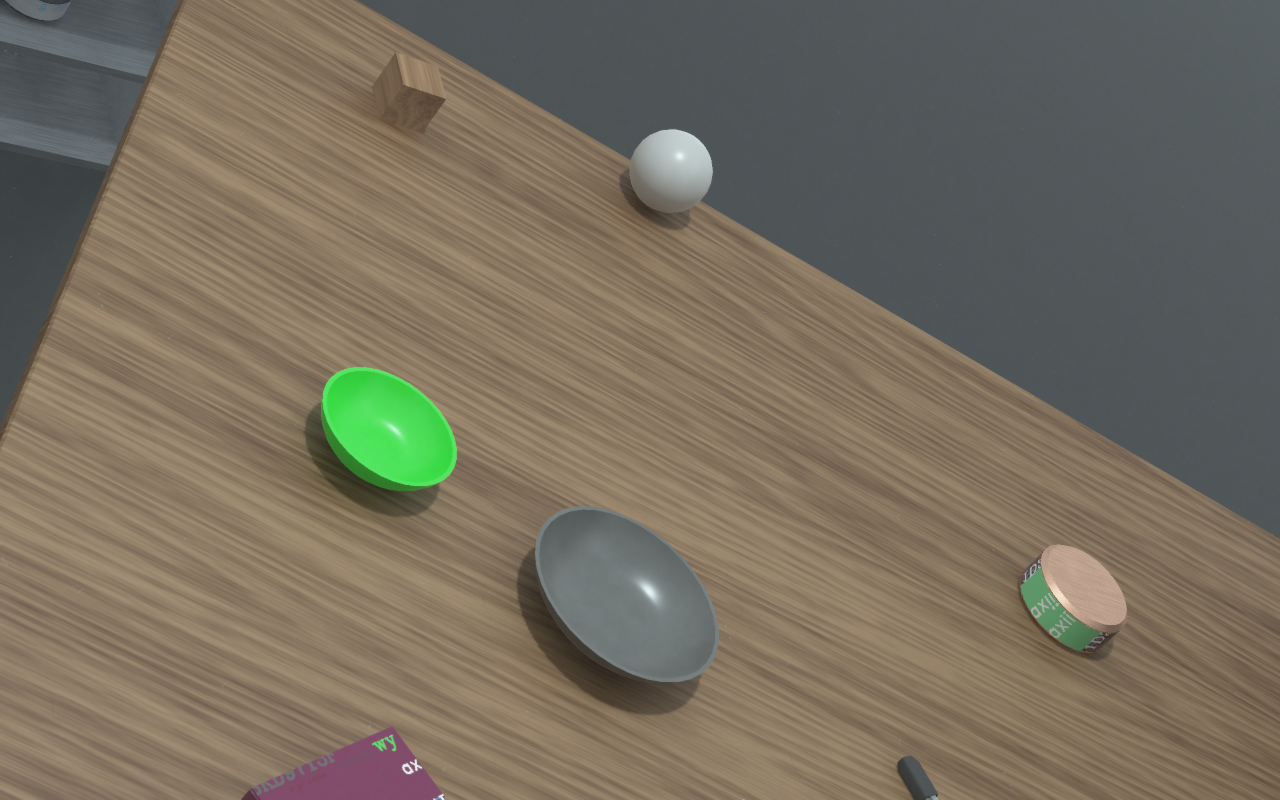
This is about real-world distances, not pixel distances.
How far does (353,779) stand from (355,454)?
0.284 meters

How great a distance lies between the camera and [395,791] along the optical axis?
1.508 meters

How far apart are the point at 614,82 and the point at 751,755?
7.460ft

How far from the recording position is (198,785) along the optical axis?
1.459m

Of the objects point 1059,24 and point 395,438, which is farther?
point 1059,24

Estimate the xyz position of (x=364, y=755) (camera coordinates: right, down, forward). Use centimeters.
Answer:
(-15.8, 20.4, 151.3)

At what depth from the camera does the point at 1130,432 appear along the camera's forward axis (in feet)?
13.412

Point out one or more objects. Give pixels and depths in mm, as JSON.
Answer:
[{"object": "bowl", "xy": [625, 596], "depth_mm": 1774}, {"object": "cube", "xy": [408, 92], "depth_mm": 1979}]

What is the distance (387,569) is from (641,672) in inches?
7.27

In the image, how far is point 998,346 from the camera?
403.2cm

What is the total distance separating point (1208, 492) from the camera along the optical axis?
4102 millimetres

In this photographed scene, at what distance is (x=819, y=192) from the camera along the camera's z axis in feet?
13.238

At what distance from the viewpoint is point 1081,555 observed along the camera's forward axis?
207.9 cm

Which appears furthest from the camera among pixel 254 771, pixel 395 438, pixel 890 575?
pixel 890 575

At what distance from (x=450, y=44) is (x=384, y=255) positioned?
187.7 centimetres

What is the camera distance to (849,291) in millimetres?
2221

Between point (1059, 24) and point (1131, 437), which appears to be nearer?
point (1131, 437)

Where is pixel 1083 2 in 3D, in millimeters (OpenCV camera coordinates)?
(863, -773, 5136)
